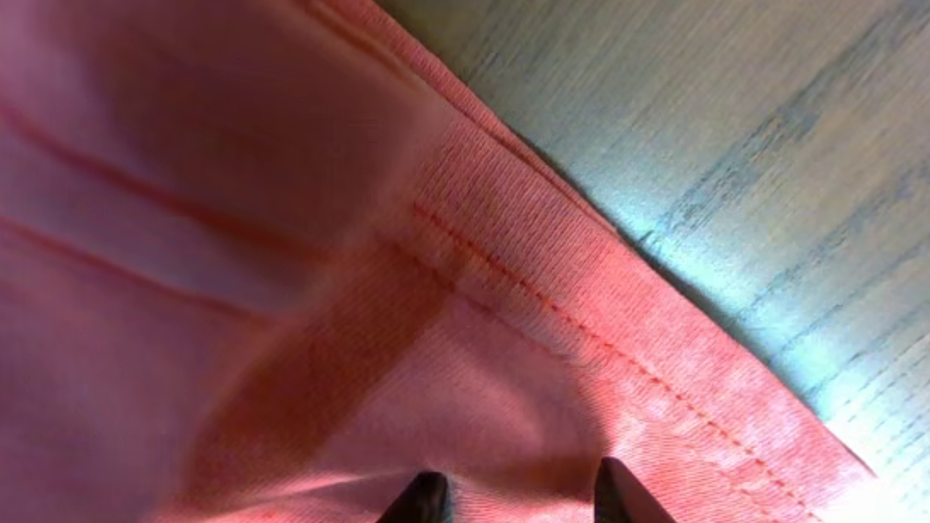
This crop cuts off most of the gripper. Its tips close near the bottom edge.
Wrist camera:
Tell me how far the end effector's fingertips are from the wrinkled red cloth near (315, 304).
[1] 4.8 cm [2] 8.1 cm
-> 1
